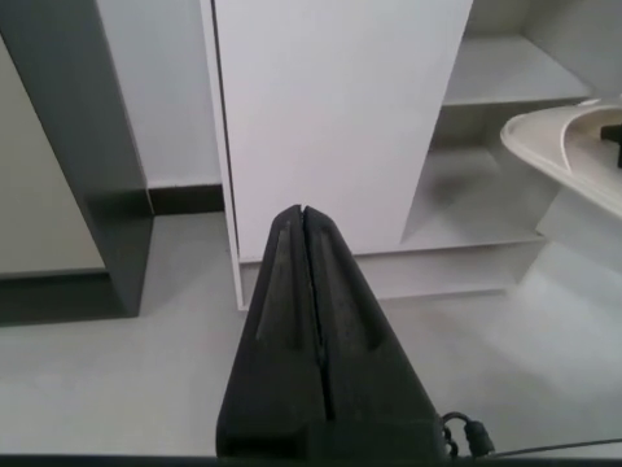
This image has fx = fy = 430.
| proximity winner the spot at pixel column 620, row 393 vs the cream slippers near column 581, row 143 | The cream slippers near column 581, row 143 |
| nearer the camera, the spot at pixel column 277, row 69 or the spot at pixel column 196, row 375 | The spot at pixel column 277, row 69 |
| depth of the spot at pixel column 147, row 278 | 0.726 m |
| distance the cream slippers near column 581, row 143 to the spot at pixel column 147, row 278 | 0.642 m |
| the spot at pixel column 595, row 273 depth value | 0.814 m |
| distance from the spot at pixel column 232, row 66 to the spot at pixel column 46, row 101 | 0.197 m |
